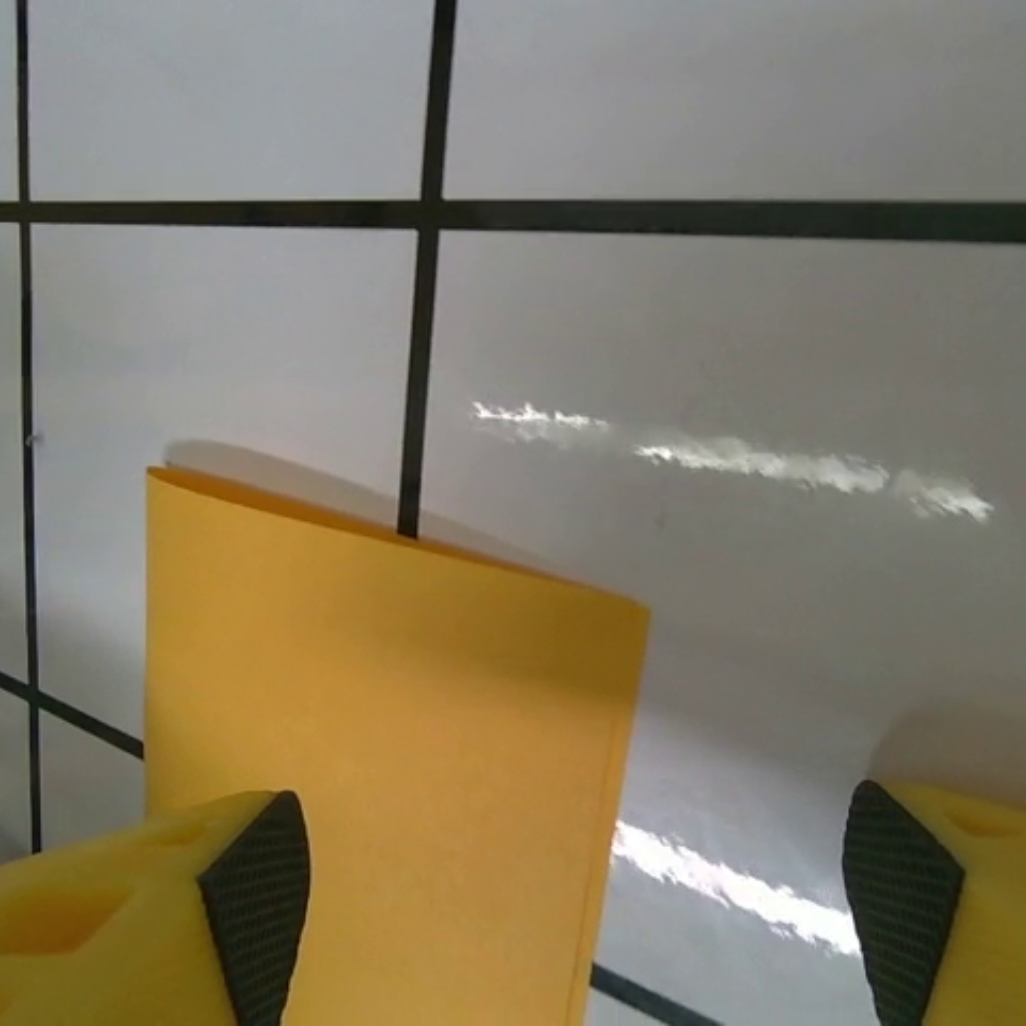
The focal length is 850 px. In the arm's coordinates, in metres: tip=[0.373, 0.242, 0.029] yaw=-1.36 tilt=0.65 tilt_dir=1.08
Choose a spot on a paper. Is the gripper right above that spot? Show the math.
Paper: at (441, 693)
Going straight down, the gripper lands at: (643, 781)
Error right in the picture ≈ -0.031 m
Error up in the picture ≈ 0.008 m
Picture right, in the arm's axes = (cos(yaw), sin(yaw)) = (cos(-1.36), sin(-1.36)) = (0.209, -0.978)
Picture up, in the arm's axes = (-sin(yaw), cos(yaw)) = (0.978, 0.209)
Move = error right × picture right + error up × picture up = -0.031 × (0.209, -0.978) + 0.008 × (0.978, 0.209) = (0.001, 0.032) m
Goal = tip + move = (0.373, 0.242) + (0.001, 0.032) = (0.374, 0.274) m
Length of the move = √(0.001² + 0.032²) = 0.032 m
Lined up (within 0.02 m)? 0.032 ≥ 0.02, so no
